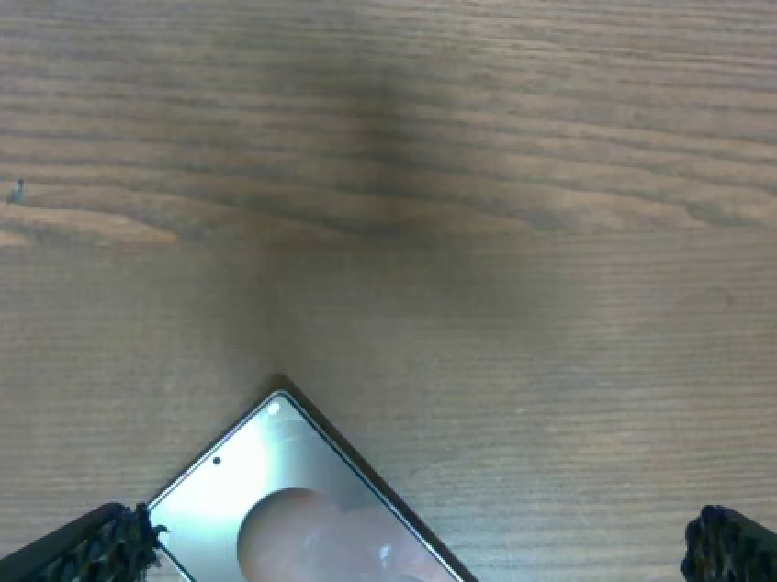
Prompt: on the wrist cam picture how far up or down is the phone from where the fingers aim
Tell me briefly.
Response: Move 11.3 cm down.

Prompt: distance camera the phone
Tell me briefly.
Response: 24.3 cm, roughly.

Prompt: Is the phone located on the left relative to the gripper in this image? Yes or no?
Response: yes

